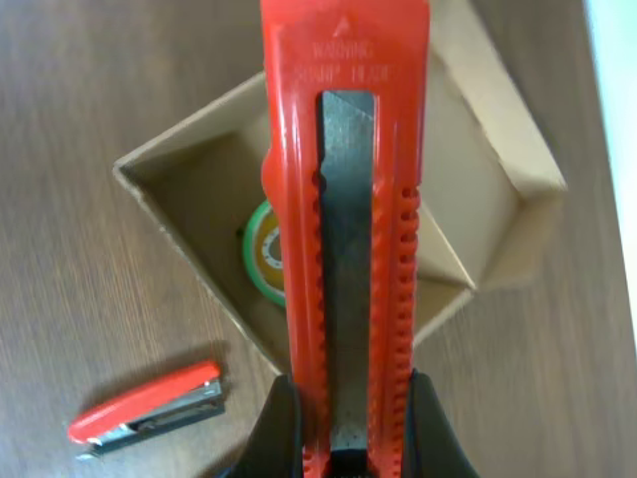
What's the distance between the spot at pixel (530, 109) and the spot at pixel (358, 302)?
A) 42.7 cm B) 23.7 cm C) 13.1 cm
A)
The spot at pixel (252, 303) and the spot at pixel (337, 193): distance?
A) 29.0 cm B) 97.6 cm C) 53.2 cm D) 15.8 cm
A)
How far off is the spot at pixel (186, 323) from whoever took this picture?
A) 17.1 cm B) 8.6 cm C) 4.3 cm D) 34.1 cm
D)
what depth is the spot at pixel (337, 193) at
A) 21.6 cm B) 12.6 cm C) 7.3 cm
C)
